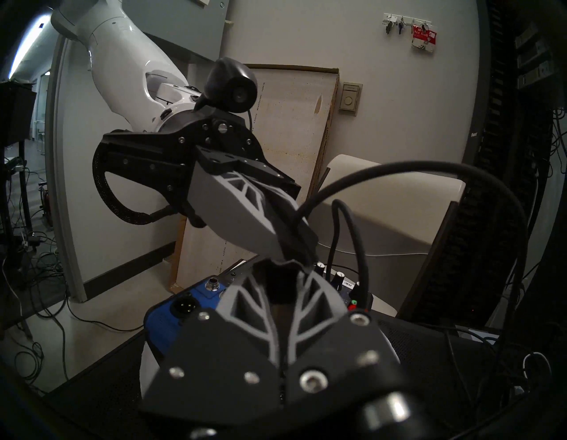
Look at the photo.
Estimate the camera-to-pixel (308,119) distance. 93.3 cm
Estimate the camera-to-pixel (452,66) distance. 74.0 cm
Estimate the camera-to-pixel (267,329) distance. 7.7 cm
